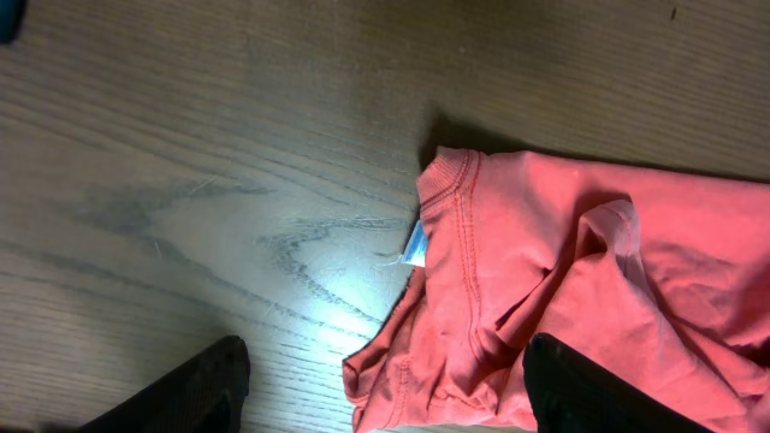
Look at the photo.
<question>Is the gap between the gripper fingertips and the small white neck label at most 60 millimeters, measured in a straight line? (Y/N)</question>
<answer>N.</answer>
<question>Which side is the small white neck label on compared to the shirt at (602, 265) in the image, right or left?</question>
<answer>left</answer>
<question>Moving 200 millimeters along the pointing direction, do the gripper's fingertips overshoot the shirt at (602, 265)? (Y/N)</question>
<answer>Y.</answer>
